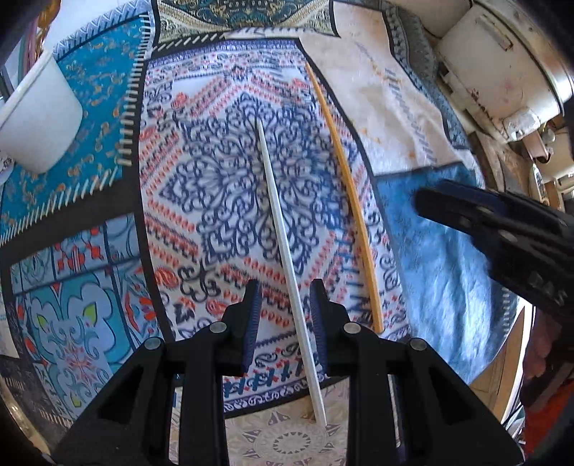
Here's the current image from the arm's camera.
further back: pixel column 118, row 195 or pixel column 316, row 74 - pixel column 316, row 74
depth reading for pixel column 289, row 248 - 6 inches
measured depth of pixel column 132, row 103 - 5 inches
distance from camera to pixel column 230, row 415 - 4 inches
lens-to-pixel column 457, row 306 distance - 7 inches
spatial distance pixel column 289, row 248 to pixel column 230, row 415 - 5 inches
